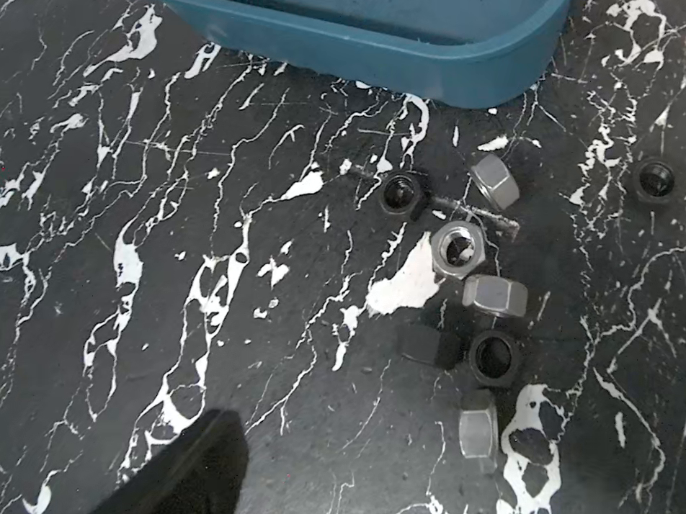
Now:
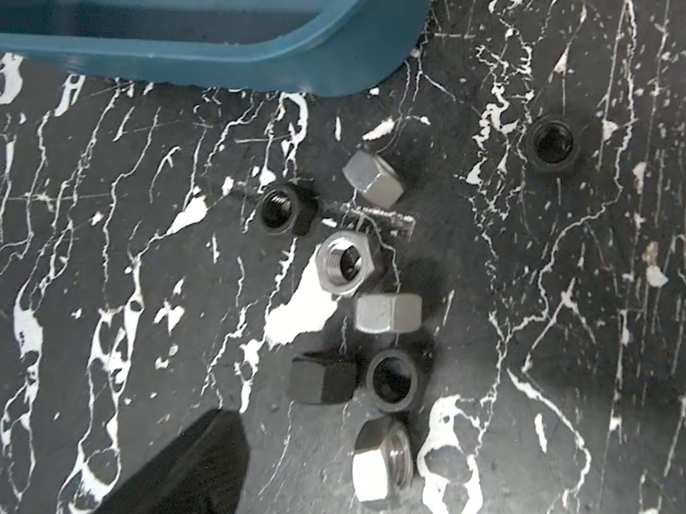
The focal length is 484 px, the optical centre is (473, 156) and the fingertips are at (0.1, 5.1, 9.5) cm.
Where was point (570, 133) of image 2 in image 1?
[672, 175]
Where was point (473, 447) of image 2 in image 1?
[556, 433]
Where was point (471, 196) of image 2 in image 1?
[573, 214]
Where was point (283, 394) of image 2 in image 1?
[378, 358]
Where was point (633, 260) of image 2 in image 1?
out of view
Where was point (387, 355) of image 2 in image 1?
[491, 335]
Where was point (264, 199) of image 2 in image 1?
[387, 182]
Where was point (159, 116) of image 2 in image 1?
[287, 96]
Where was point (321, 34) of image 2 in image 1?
[505, 47]
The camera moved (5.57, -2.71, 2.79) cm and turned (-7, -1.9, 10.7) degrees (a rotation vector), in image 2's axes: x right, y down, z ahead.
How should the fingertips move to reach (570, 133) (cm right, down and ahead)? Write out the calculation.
Same point in image 1: (672, 175)
Lens distortion: small
With the camera's turn undone = (672, 175) rotated by (7, 1.9, -10.7) degrees = (687, 76)
Parallax in x = 687 - 570 = 117 px
Pixels from centre = 687 - 473 = 214 px
Depth = (focal length × move right - pixels from centre × move ahead) / parallax = (484 × 5.57 - 214 × 2.79) / 117 = (2695.88 - 597.06) / 117 = 2098.82 / 117 = 17.9 cm
Right of the camera = (x - centre x) × depth / focal length = (570 - 473) × 17.9 / 484 = 3.6 cm
Down from the camera = (y - centre y) × depth / focal length = (133 - 156) × 17.9 / 484 = -0.9 cm
From the fingertips = (right, down, depth) - fingertips = (3.6, -0.9, 17.9) - (0.1, 5.1, 9.5) = (3.5, -6.0, 8.4) cm
Would the fingertips close on that exact spot? no
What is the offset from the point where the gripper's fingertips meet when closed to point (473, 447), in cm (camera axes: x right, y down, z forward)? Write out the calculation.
Same point in image 1: (556, 433)
Lens distortion: small
With the camera's turn undone = (556, 433) rotated by (7, 1.9, -10.7) degrees = (610, 341)
Parallax in x = 610 - 473 = 137 px
Pixels from centre = 610 - 473 = 137 px
Depth = (focal length × move right - pixels from centre × move ahead) / parallax = (484 × 5.57 - 137 × 2.79) / 137 = (2695.88 - 382.23) / 137 = 2313.65 / 137 = 16.9 cm
Right of the camera ≈ 0.0 cm
Down from the camera ≈ 9.5 cm
From the fingertips = (right, down, depth) - fingertips = (0.0, 9.5, 16.9) - (0.1, 5.1, 9.5) = (-0.1, 4.4, 7.4) cm
Would the fingertips close on that exact spot? no
